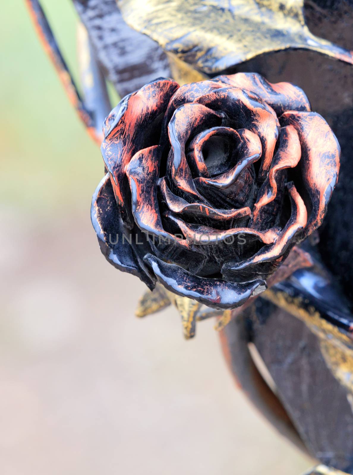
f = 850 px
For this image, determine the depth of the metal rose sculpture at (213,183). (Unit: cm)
That's 24.8cm.
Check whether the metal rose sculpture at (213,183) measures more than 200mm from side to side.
no
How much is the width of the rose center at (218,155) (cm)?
Somewhere near 1.2cm.
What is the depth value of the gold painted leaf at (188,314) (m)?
The gold painted leaf at (188,314) sits about 0.309m away.
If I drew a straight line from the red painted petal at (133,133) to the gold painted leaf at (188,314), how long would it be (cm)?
I get 7.9cm.
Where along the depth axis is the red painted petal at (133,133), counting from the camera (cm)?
Estimated at 26.1cm.
